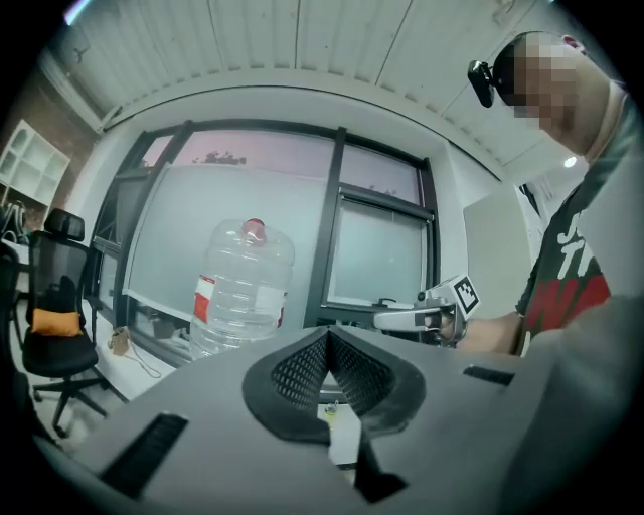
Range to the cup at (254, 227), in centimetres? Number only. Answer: 37.7
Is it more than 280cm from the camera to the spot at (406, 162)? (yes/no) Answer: No.
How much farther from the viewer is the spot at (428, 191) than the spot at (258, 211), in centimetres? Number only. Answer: 20.8
